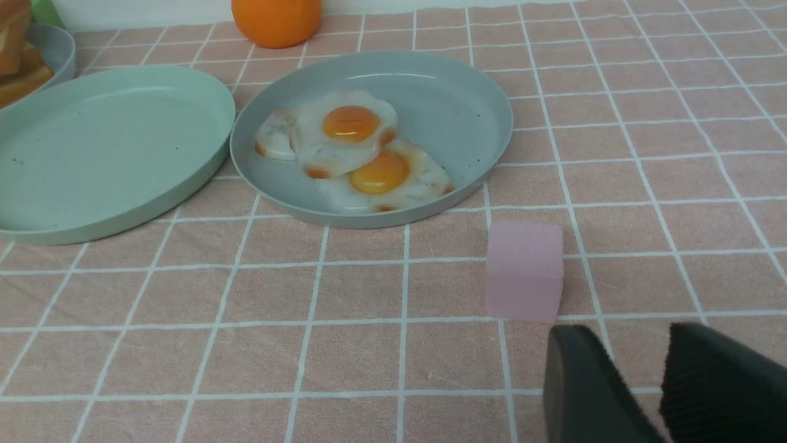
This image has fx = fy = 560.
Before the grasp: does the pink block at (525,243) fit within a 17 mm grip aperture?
nope
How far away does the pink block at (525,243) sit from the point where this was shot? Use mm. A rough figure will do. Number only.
266
